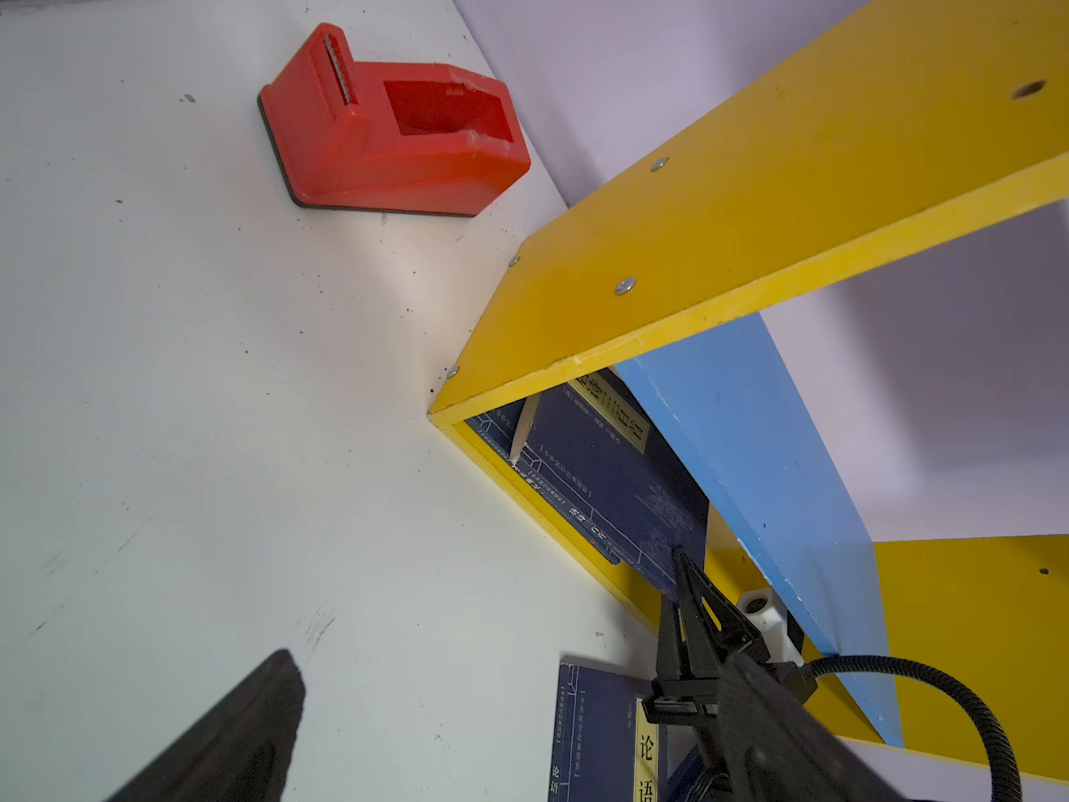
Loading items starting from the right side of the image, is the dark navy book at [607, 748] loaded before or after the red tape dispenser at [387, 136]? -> before
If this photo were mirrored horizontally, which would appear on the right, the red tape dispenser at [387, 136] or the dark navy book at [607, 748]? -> the red tape dispenser
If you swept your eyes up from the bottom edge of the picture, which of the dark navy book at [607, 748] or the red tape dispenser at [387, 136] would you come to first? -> the dark navy book
